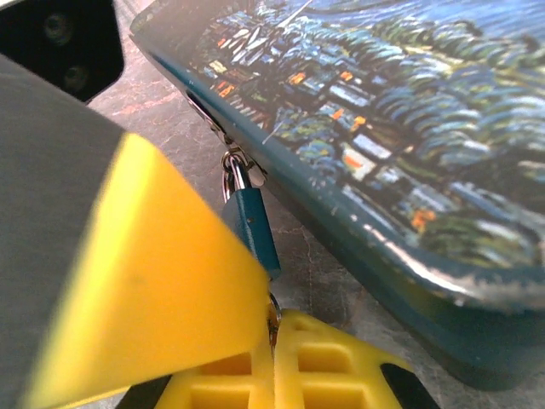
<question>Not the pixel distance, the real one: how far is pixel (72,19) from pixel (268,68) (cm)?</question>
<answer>roughly 7 cm</answer>
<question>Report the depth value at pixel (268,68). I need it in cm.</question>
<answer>roughly 8 cm</answer>
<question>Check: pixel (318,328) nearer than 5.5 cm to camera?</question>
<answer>no</answer>
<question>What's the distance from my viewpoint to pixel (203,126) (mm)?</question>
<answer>roughly 214 mm</answer>
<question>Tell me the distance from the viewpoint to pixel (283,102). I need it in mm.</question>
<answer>roughly 74 mm</answer>
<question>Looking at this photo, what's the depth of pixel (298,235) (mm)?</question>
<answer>roughly 135 mm</answer>
